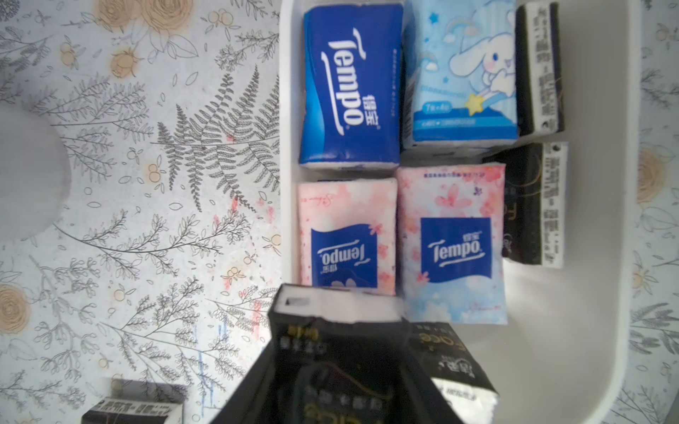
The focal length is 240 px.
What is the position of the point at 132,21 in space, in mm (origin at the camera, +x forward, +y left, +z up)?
(182, 156, 136)

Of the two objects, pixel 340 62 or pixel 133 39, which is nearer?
pixel 340 62

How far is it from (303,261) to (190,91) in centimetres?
15.8

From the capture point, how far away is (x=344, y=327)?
0.072 meters

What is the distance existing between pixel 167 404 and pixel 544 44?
331mm

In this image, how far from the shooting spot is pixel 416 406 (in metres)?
0.062

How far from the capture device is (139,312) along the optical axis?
0.190 m

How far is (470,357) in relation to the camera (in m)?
0.130

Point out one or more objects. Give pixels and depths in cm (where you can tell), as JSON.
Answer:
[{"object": "storage box", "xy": [588, 293]}, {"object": "tilted black packet", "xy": [331, 330], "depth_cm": 7.2}, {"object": "light blue cartoon packet", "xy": [459, 74], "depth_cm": 11.1}, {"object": "dark blue packet", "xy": [351, 84], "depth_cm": 11.4}]

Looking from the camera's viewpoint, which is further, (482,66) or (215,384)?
(215,384)

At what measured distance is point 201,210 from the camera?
185 millimetres

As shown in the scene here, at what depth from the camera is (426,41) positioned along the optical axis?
0.363ft

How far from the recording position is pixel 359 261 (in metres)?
0.116

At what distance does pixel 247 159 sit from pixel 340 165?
9.3cm

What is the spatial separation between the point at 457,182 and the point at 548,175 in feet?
0.173

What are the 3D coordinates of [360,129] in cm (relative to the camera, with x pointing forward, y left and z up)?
(11.5, -1.2, 3.7)

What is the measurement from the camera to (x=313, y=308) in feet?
0.256
